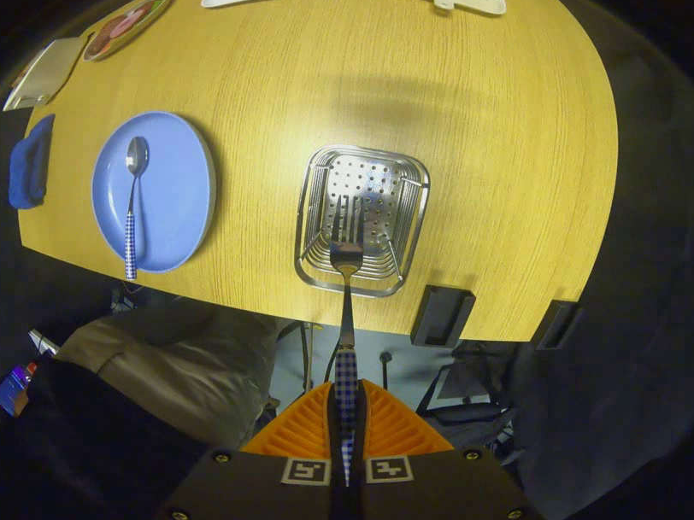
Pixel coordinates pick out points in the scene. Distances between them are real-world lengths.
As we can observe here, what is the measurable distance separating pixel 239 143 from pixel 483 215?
10.61 inches

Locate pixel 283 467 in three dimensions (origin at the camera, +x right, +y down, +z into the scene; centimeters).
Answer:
(-1.9, 6.9, 5.8)

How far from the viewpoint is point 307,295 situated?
0.310 m

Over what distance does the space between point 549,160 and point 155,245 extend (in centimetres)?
48.3

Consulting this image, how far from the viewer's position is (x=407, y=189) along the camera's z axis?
26.2cm

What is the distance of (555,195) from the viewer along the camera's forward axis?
0.252m

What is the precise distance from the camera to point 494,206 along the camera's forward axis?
0.868 feet

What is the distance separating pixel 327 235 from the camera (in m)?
0.274

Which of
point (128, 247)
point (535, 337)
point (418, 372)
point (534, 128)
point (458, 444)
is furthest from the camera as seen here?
point (418, 372)

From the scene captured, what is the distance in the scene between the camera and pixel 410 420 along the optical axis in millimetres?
93

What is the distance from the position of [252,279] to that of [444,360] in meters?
1.108

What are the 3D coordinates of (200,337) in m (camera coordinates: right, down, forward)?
(-0.251, 0.149, 0.415)

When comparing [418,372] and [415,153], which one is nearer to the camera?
[415,153]

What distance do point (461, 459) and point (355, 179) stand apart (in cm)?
25.8

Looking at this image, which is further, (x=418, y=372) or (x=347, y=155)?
(x=418, y=372)

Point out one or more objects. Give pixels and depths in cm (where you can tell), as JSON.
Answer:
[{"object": "counter", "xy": [479, 125], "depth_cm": 23.6}, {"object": "spoon", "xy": [133, 201], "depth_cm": 27.3}, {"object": "wire cutlery holder", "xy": [361, 217]}, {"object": "fork", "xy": [347, 312]}, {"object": "plate", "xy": [179, 189], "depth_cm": 26.8}]

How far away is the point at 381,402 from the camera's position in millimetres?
111

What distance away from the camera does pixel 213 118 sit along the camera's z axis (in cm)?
24.3
